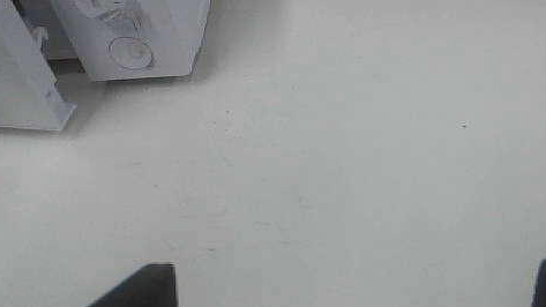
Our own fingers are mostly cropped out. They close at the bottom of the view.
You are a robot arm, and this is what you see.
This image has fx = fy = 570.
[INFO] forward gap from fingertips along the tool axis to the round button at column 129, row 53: 406 millimetres
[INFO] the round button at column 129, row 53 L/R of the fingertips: left
